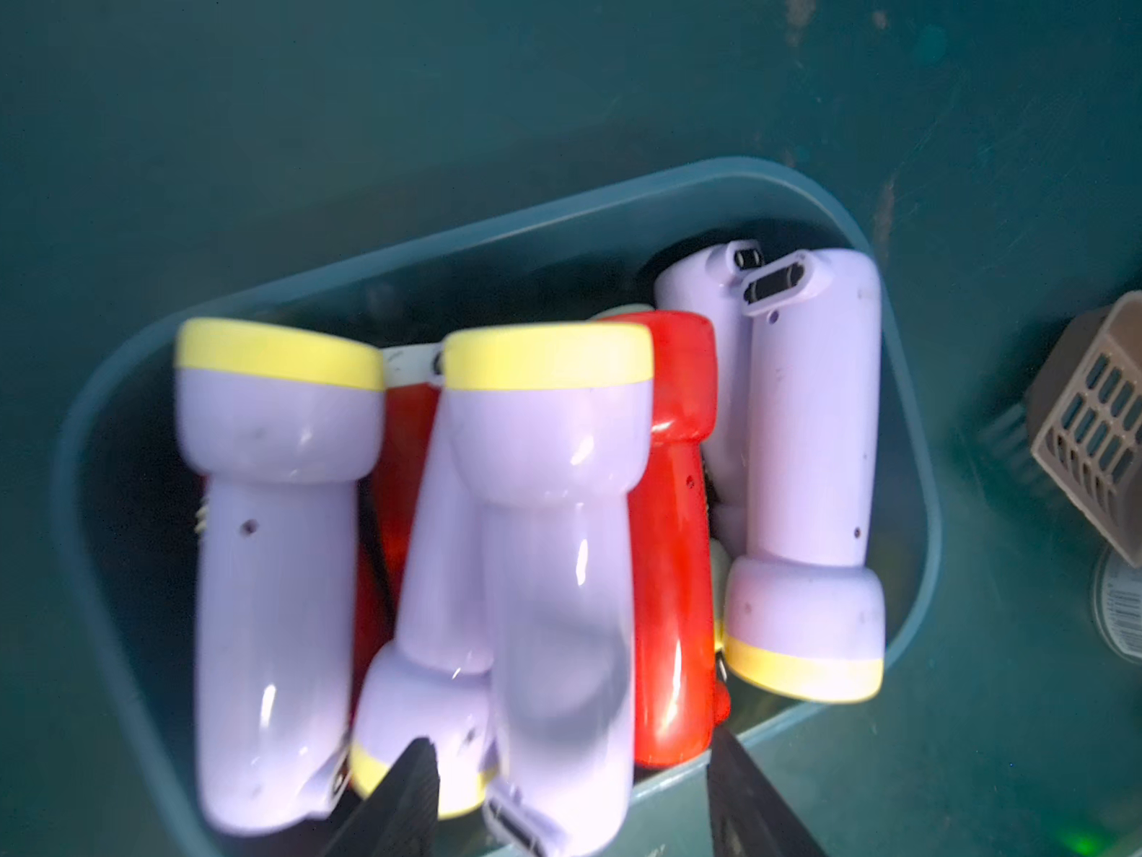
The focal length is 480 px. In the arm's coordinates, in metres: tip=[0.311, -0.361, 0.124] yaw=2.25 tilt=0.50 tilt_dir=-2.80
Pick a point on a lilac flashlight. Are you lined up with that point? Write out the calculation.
Lilac flashlight: at (545, 562)
Spot straight below the gripper: (563, 691)
Offset right in the picture ≈ -0.004 m
Offset up in the picture ≈ 0.027 m
Picture right, in the arm's axes = (cos(yaw), sin(yaw)) = (cos(2.25), sin(2.25)) = (-0.628, 0.778)
Picture up, in the arm's axes = (-sin(yaw), cos(yaw)) = (-0.778, -0.628)
Move = offset right · picture right + offset up · picture up = -0.004 · (-0.628, 0.778) + 0.027 · (-0.778, -0.628) = (-0.018, -0.020) m
Goal = tip + move = (0.311, -0.361) + (-0.018, -0.020) = (0.293, -0.381) m
Distance to move = √((-0.018)² + (-0.020)²) = 0.027 m
Lined up (within 0.02 m)? 0.027 ≥ 0.02, so no
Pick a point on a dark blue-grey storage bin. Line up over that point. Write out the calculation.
Dark blue-grey storage bin: at (111, 450)
Spot straight below the gripper: (563, 691)
Offset right in the picture ≈ -0.113 m
Offset up in the picture ≈ 0.050 m
Picture right, in the arm's axes = (cos(yaw), sin(yaw)) = (cos(2.25), sin(2.25)) = (-0.628, 0.778)
Picture up, in the arm's axes = (-sin(yaw), cos(yaw)) = (-0.778, -0.628)
Move = offset right · picture right + offset up · picture up = -0.113 · (-0.628, 0.778) + 0.050 · (-0.778, -0.628) = (0.032, -0.119) m
Goal = tip + move = (0.311, -0.361) + (0.032, -0.119) = (0.343, -0.480) m
Distance to move = √(0.032² + (-0.119)²) = 0.123 m
Already lined up (within 0.02 m)? 0.123 ≥ 0.02, so no
